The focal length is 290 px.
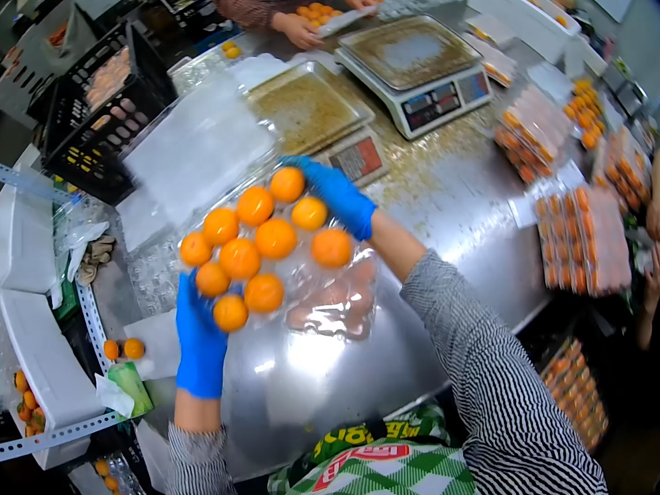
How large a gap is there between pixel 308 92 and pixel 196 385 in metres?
0.600

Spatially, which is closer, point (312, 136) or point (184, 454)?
point (184, 454)

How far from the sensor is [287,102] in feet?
1.878

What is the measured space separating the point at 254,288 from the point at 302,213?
0.114 meters

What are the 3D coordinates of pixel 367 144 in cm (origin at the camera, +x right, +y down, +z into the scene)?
(7.9, -21.4, 56.7)

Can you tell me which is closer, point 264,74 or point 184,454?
point 184,454

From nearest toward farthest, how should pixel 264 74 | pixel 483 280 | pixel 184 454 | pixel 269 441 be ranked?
pixel 184 454, pixel 269 441, pixel 483 280, pixel 264 74

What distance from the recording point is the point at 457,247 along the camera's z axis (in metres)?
0.573

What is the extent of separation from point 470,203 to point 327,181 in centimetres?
40.7

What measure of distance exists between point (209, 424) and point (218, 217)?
277 mm

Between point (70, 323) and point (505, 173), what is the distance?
1.243m

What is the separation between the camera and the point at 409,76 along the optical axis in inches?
22.09

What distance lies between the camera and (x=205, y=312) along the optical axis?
35.8 centimetres

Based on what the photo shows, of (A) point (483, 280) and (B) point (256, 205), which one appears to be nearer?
(B) point (256, 205)

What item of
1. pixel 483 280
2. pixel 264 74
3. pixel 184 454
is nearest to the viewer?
pixel 184 454

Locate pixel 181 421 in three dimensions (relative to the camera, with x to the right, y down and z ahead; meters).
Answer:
(-0.182, 0.219, 0.274)

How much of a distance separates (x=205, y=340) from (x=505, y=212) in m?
0.662

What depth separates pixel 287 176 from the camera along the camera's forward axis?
366 millimetres

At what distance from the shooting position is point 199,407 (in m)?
0.292

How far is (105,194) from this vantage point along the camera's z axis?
680 millimetres

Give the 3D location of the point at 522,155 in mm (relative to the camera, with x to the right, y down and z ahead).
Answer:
(460, -219, 540)

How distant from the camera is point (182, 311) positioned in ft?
1.046

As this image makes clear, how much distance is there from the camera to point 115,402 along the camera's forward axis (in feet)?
1.510
